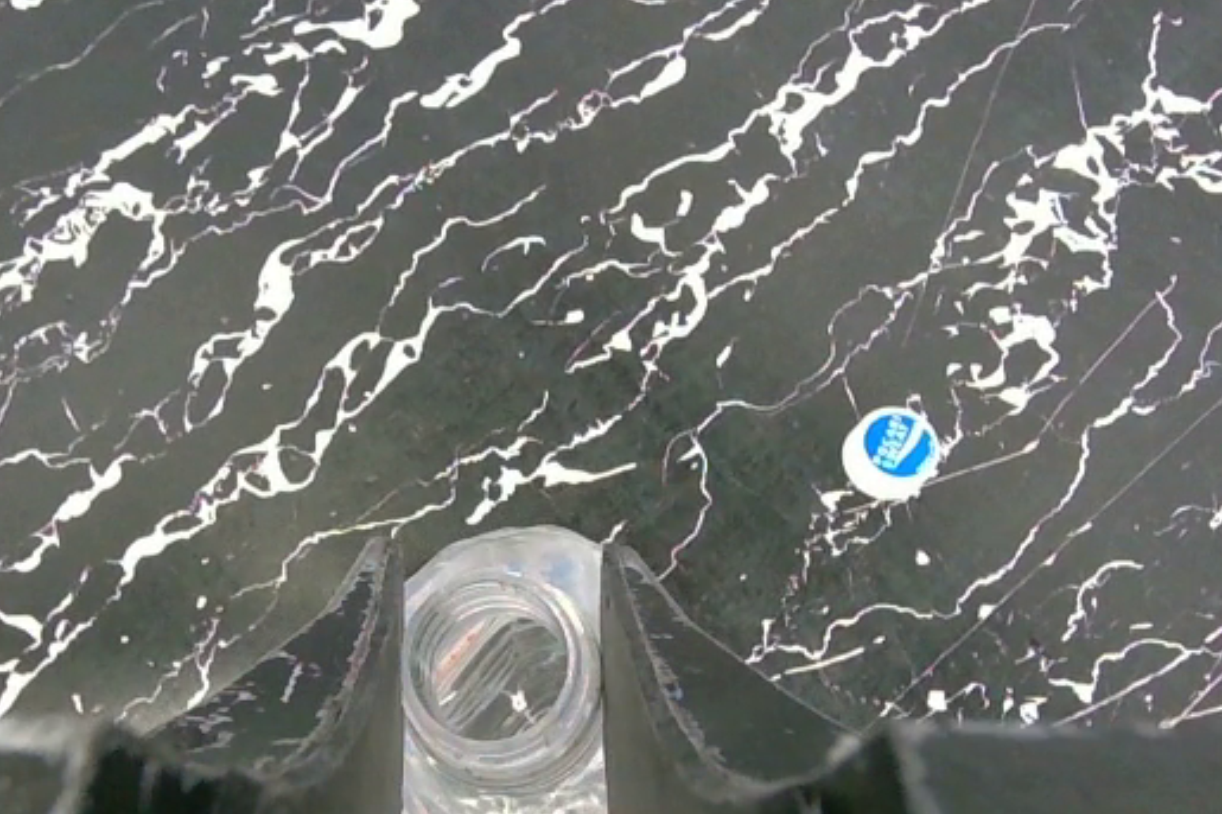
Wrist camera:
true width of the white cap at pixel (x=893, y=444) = 1.3 inches
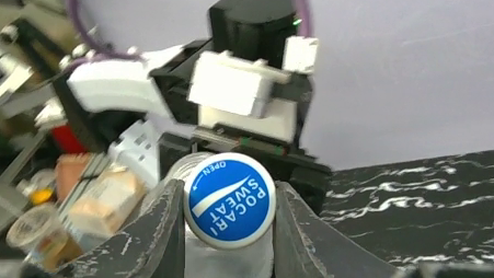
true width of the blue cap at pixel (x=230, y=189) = 1.1 inches
